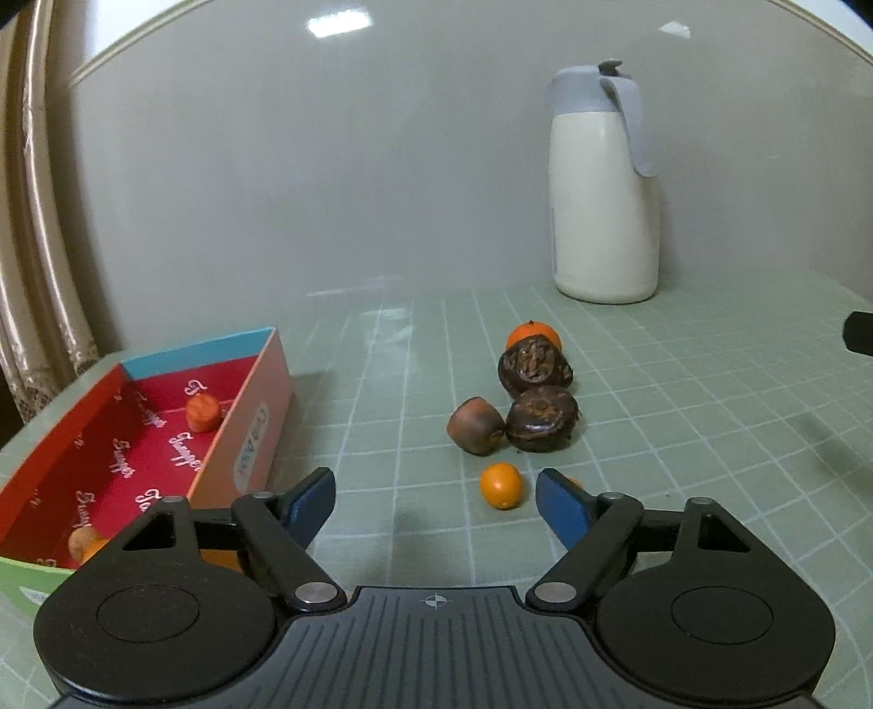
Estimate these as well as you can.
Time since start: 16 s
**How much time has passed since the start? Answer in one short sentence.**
16 seconds have passed since the start.

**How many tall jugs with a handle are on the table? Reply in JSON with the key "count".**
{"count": 1}

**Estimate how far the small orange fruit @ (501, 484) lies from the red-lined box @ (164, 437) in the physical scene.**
About 10.3 in.

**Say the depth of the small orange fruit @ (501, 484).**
About 7.1 in.

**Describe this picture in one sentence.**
A black gripper faces a green tiled-pattern table holding a colourful open box, some small orange and brown round items, and a pale jug by a grey wall.

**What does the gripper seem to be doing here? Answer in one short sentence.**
It seems to be sorting or picking up small round items between the table and the box.

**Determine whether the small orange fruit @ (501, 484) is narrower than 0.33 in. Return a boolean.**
False

